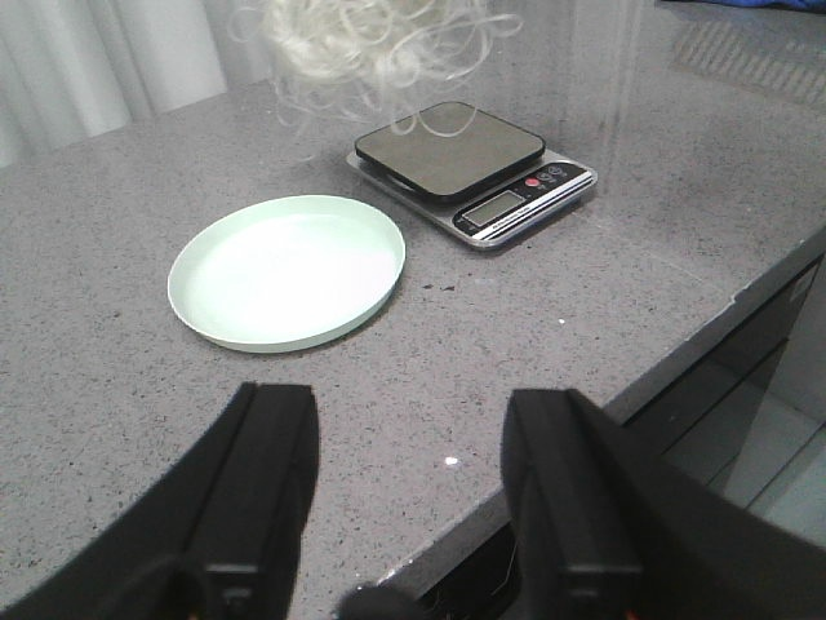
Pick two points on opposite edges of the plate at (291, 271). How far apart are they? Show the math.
True size ≈ 17.8 cm
Edges: (171, 303), (404, 245)
Size in the image = √((404 - 171)² + (303 - 245)²) = 240 px
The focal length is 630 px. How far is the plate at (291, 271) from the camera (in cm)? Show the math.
Distance = focal length · true size / size in the image = 630 · 17.8 / 240 = 46.7 cm
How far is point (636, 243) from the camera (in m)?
0.509
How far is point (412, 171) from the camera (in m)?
0.551
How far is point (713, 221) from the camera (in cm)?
52.4
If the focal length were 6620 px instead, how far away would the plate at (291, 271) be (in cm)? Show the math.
Distance = focal length · true size / size in the image = 6620 · 17.8 / 240 = 491.0 cm
